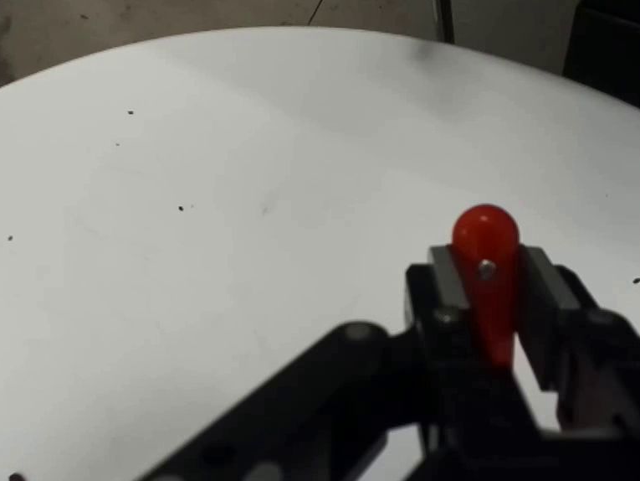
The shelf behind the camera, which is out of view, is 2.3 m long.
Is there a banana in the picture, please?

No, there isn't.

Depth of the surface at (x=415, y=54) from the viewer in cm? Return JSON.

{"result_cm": 36.6}

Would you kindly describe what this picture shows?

A black gripper holds a red object with a rounded end above a white table with a curved edge and a few small dark specks on it.

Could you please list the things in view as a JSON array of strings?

["white table", "black gripper", "red object with a rounded end", "floor"]

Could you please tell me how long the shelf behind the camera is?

2.3 m

